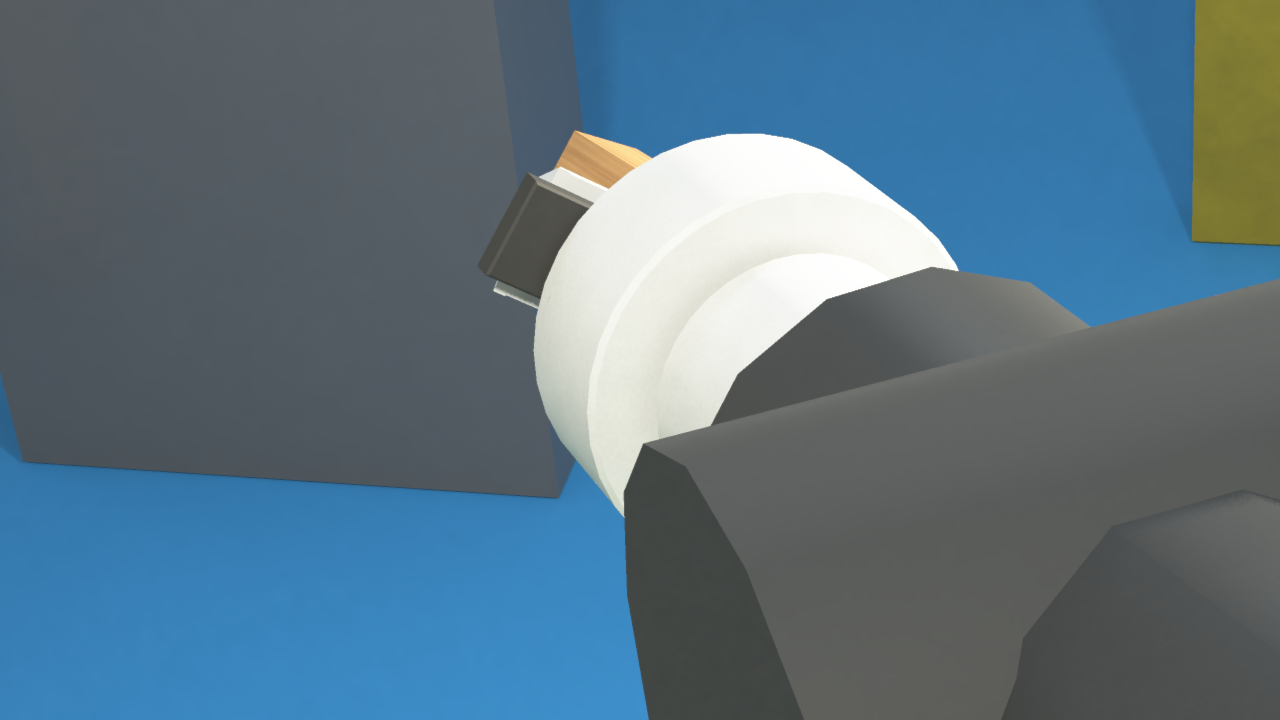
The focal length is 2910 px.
**Question:** what depth is the surface at (528, 366) at
(Unit: inches) Roughly is fine.
**Answer:** About 85 in

**Question:** Camera-to-surface at (773, 269) range (inches)? Roughly is fine.
**Answer:** About 19 in

**Question:** Please report the distance between the lens and the surface at (215, 395). (Unit: inches) Roughly is fine.
**Answer:** About 89 in

